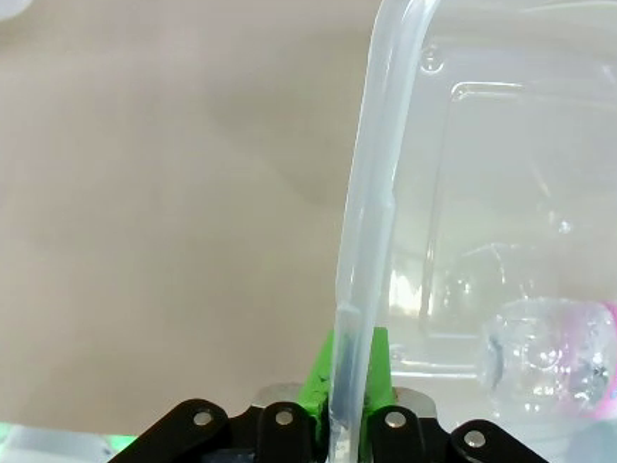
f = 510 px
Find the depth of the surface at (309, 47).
283 millimeters
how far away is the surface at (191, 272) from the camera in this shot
314 millimeters
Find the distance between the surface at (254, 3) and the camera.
274 millimeters
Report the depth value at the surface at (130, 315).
319 millimeters
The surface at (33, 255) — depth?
304 millimeters
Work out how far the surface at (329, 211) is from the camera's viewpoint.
309 millimeters
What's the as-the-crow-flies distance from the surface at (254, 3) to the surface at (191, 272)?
166 millimeters
